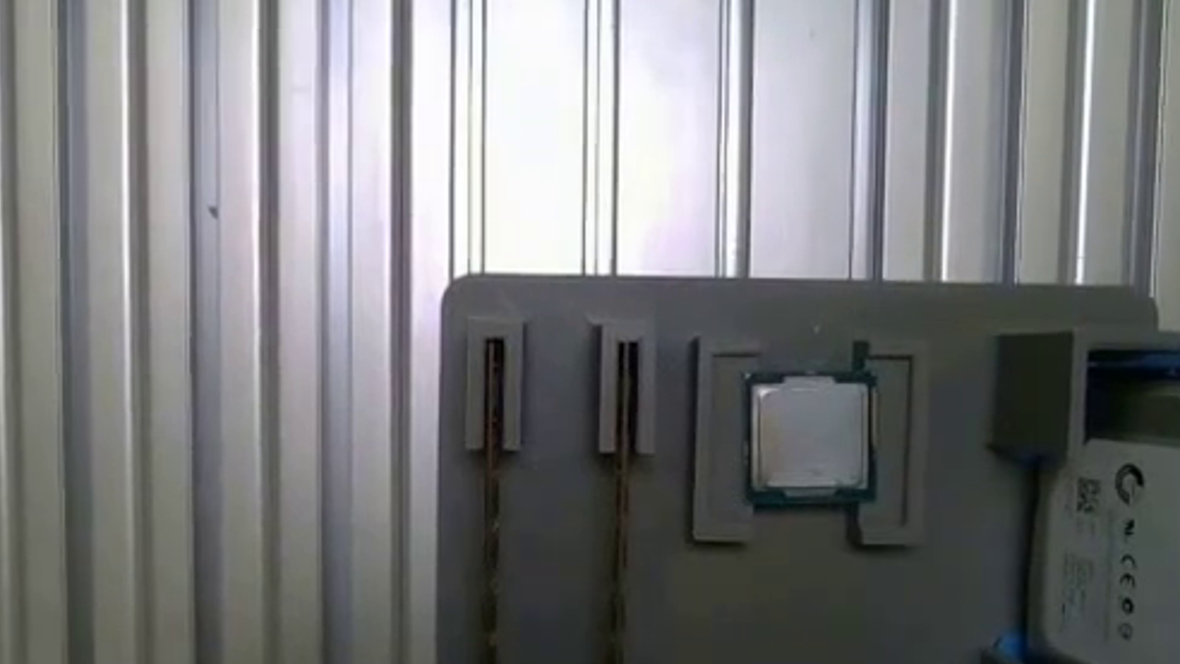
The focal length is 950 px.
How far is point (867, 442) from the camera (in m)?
0.261
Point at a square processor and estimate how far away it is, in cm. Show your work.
Pixel: (809, 418)
Endpoints: (810, 375), (813, 505)
Apparent size = √((813 − 810)² + (505 − 375)²) = 130 px
Actual size ≈ 3.6 cm
Depth = focal length × actual size / apparent size = 950 × 3.6 / 130 = 26.3 cm
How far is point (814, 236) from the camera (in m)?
0.275
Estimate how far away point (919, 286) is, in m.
0.269
